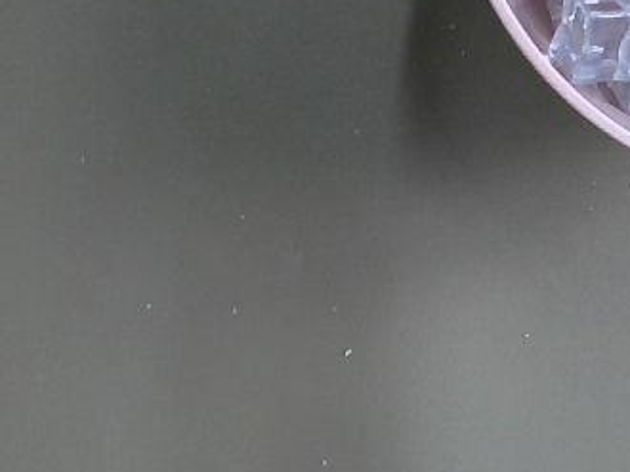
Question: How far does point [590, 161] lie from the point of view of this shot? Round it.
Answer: 32cm

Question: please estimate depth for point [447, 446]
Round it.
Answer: 34cm

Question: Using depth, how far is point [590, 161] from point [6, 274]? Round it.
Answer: 23cm

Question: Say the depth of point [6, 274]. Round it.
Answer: 36cm

